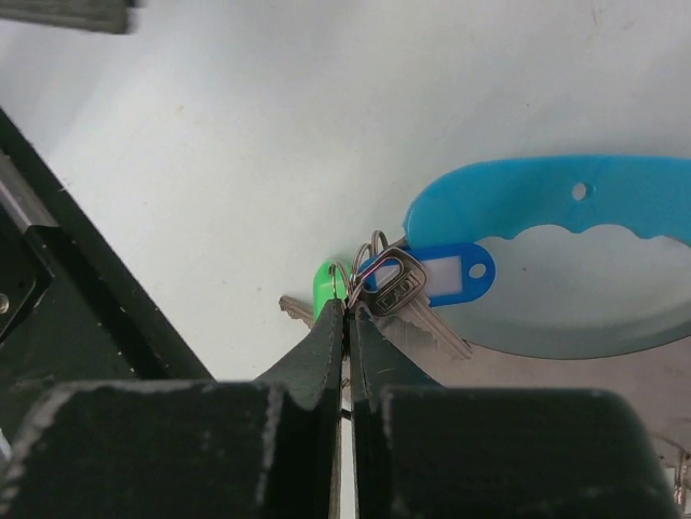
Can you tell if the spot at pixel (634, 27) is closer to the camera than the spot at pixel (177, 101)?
yep
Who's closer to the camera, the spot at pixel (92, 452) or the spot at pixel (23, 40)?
spot at pixel (92, 452)
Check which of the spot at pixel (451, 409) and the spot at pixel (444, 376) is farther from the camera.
spot at pixel (444, 376)
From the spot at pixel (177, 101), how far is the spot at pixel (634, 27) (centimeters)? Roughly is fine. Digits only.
23
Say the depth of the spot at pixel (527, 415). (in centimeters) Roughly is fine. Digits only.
3
